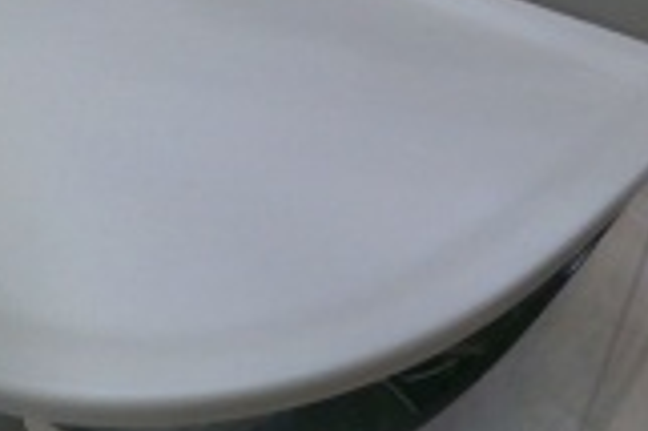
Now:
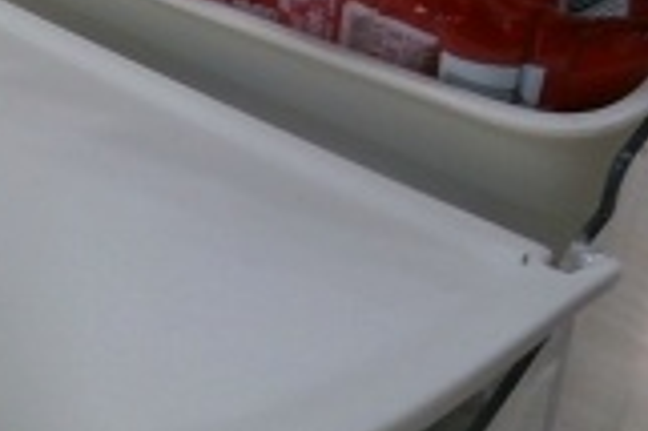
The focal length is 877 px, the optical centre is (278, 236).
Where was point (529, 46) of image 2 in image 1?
out of view
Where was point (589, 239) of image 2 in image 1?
out of view
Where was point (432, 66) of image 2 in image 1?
out of view
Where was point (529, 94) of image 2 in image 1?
out of view
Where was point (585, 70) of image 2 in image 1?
out of view
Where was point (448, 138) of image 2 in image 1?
out of view
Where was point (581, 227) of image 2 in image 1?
out of view
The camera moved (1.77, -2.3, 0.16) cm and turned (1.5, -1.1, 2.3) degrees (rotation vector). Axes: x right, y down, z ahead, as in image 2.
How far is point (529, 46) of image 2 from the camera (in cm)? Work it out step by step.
Match in image 1: out of view, so can't triangulate
Estimated depth ≈ 10.0 cm
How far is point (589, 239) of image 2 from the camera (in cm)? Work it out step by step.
Match in image 1: out of view, so can't triangulate
Estimated depth ≈ 10.2 cm
